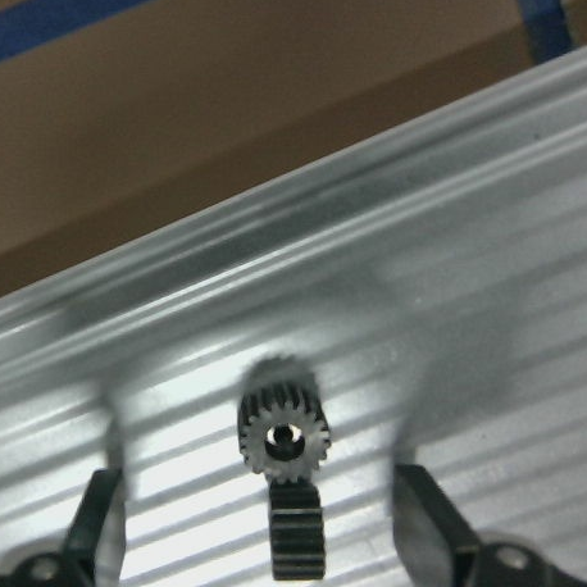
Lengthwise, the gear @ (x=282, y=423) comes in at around 2.8 centimetres.
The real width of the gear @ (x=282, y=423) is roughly 2.0 centimetres.
